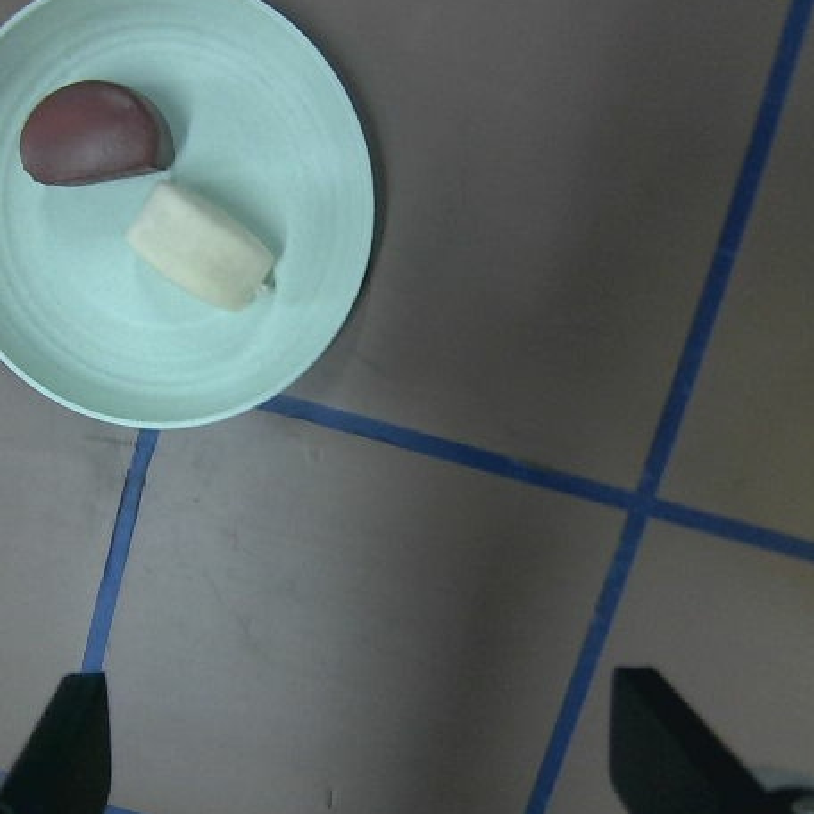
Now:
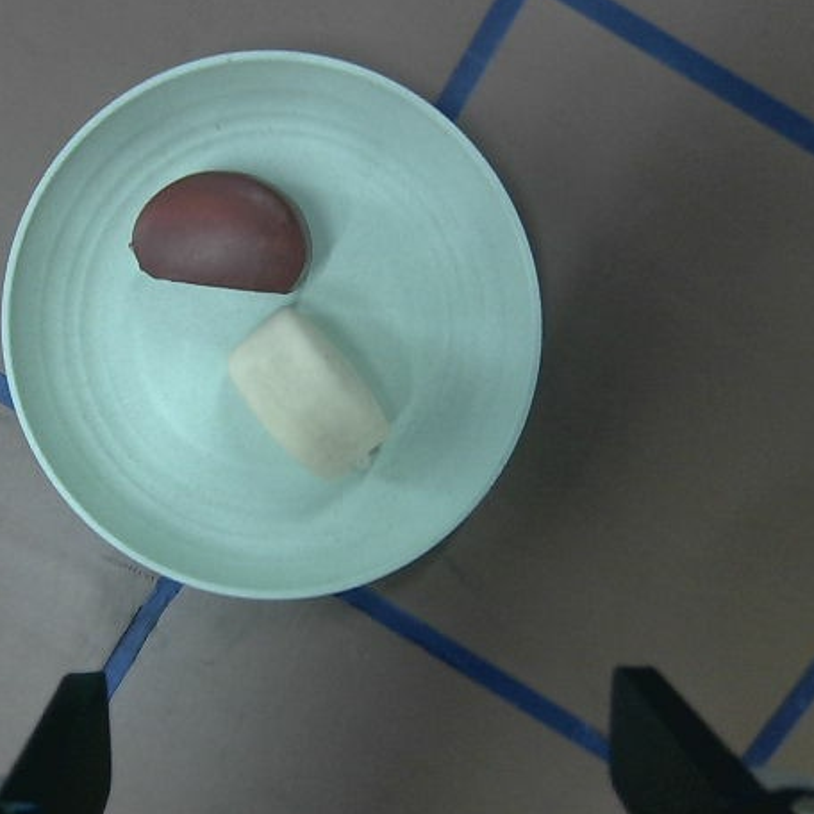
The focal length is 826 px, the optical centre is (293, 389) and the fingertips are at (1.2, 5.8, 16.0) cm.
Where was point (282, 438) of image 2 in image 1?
[197, 296]
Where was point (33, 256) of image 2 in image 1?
out of view
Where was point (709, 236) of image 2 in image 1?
[486, 23]
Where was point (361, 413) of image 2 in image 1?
[247, 251]
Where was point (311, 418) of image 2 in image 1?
[209, 266]
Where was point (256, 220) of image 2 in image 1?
[108, 111]
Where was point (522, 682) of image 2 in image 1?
[451, 440]
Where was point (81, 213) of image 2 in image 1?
out of view
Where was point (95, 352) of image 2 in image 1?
[28, 269]
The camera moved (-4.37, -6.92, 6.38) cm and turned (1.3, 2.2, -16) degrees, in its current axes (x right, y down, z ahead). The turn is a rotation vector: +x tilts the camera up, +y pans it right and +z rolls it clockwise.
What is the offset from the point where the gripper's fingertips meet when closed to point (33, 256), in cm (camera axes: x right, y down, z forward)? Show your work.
In image 1: out of view, so can't triangulate
Depth ≈ 31.1 cm
Right of the camera = (x - centre x) * depth / focal length = (33 - 293) * 31.1 / 826 = -9.8 cm
Down from the camera = (y - centre y) * depth / focal length = (256 - 389) * 31.1 / 826 = -5.0 cm
From the fingertips = (right, down, depth) - fingertips = (-9.8, -5.0, 31.1) - (1.2, 5.8, 16.0) = (-11.0, -10.8, 15.1) cm
Between the fingers? no
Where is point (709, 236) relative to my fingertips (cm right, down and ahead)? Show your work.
In image 1: (486, 23)
Lens distortion: small
Without the rotation = (486, 23) rotated by (-1.3, -2.2, 16) degrees = (540, 110)
Shift in x = 540 - 709 = -169 px
Pixels from centre = 540 - 293 = 247 px
Depth = (focal length * move right - pixels from centre * move ahead) / shift = (826 * (-4.37) - 247 * 6.38) / (-169) = (-3609.62 - 1575.86) / (-169) = -5185.48 / (-169) = 30.7 cm
Right of the camera = (x - centre x) * depth / focal length = (709 - 293) * 30.7 / 826 = 15.5 cm
Down from the camera = (y - centre y) * depth / focal length = (236 - 389) * 30.7 / 826 = -5.7 cm
From the fingertips = (right, down, depth) - fingertips = (15.5, -5.7, 30.7) - (1.2, 5.8, 16.0) = (14.3, -11.5, 14.7) cm
Between the fingers? no
